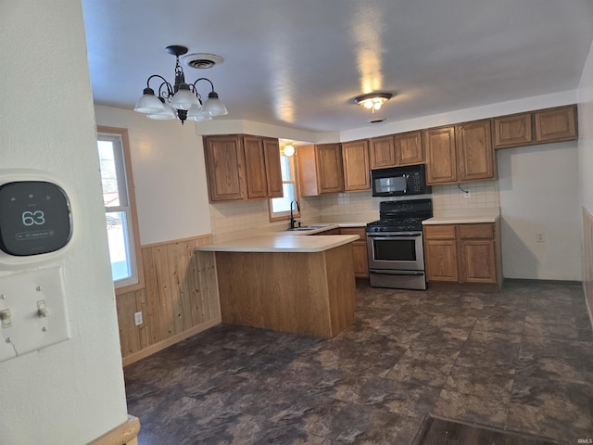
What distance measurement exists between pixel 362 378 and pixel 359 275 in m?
2.77

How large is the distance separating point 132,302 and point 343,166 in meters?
3.55

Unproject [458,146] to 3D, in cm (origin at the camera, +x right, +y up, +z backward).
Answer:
(204, 95, -486)

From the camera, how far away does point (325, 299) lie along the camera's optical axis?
357cm

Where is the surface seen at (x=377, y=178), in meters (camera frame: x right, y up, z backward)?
(1.16, 0.63, -5.52)

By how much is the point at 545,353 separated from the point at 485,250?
1.80m

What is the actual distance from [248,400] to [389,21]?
2.50m

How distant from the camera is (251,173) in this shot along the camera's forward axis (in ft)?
14.8

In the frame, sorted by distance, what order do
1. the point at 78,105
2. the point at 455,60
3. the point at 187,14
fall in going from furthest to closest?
1. the point at 455,60
2. the point at 187,14
3. the point at 78,105

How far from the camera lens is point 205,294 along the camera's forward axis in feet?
13.7

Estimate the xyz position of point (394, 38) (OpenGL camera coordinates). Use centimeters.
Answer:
(60, 113, -238)

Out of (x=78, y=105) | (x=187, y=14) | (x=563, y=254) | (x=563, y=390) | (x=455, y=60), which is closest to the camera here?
(x=78, y=105)

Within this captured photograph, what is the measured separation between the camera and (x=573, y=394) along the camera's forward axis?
2342 mm

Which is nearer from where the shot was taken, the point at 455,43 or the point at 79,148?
the point at 79,148

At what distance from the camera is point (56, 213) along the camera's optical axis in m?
0.56

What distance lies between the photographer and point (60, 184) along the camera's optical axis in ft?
1.85

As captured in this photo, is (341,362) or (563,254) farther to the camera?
(563,254)

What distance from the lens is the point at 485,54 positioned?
279 cm

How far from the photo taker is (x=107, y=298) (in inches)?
24.8

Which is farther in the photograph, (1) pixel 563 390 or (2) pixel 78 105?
(1) pixel 563 390

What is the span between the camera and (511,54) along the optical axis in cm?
285

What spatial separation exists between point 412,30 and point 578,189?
135 inches

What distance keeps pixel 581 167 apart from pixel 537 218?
0.92 meters
